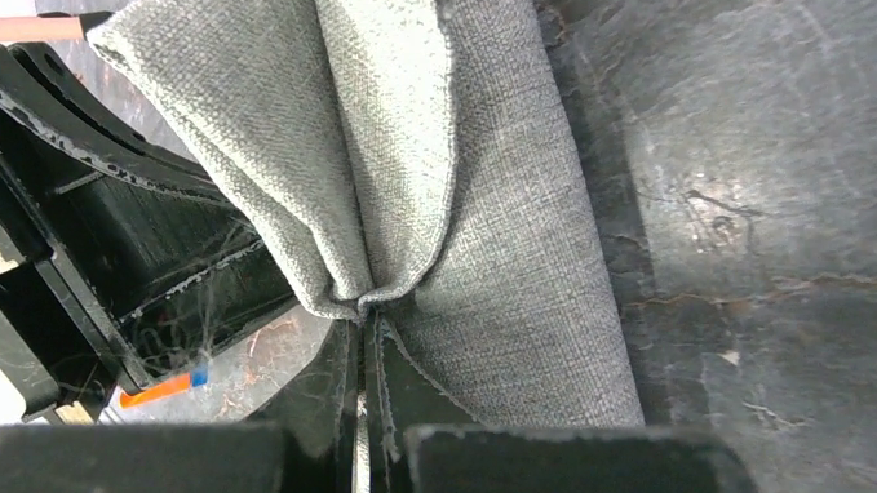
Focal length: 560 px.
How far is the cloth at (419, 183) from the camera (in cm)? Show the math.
Actual size ≈ 7.4 cm
Edge pixels: (293, 286), (552, 76)
Size in the image = sqrt((552 - 293)^2 + (286 - 76)^2) = 333 px
Depth = focal length * actual size / size in the image = 560 * 7.4 / 333 = 12.4 cm
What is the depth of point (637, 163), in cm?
11.6
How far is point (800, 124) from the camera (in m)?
0.093
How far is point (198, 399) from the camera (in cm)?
37.8
